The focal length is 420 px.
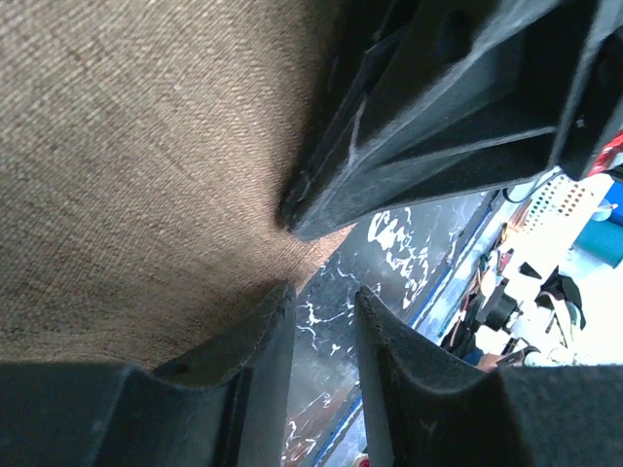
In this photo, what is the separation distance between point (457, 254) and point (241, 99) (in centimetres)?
41.9

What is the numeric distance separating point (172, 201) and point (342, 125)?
0.045m

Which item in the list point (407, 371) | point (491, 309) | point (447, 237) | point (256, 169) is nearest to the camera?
point (407, 371)

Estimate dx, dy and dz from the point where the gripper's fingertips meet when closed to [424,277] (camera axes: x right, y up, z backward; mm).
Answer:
(101, -22, -236)

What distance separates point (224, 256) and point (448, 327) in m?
0.795

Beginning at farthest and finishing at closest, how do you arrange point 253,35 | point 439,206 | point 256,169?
point 439,206 > point 256,169 > point 253,35

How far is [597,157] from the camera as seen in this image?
0.102m

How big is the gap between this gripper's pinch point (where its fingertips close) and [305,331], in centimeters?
7.2

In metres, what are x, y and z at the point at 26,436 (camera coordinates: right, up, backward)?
(-0.020, -0.015, -0.031)

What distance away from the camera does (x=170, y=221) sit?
0.338 ft

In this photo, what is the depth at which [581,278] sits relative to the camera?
2.415m

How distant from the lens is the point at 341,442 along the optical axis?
0.492m

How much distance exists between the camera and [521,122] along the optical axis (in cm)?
10.2

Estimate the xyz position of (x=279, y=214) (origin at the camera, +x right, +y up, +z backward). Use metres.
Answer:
(-0.010, 0.006, -0.138)

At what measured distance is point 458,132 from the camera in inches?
4.17

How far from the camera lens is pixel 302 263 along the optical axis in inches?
6.65

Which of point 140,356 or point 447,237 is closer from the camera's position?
point 140,356

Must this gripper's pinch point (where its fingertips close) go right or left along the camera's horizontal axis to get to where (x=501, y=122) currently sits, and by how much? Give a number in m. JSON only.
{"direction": "right", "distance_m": 0.044}

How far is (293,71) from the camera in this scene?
0.356ft

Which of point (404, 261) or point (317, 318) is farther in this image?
point (404, 261)

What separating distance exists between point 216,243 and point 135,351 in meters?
0.037

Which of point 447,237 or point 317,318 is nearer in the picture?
point 317,318

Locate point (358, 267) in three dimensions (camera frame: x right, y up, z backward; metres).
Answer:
(0.026, -0.018, -0.229)

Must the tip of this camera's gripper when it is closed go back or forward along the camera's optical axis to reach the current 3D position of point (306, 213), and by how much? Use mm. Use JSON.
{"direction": "back", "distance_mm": 24}

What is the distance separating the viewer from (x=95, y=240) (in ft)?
0.293

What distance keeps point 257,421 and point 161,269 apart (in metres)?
0.051

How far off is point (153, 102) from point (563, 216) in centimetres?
83.4
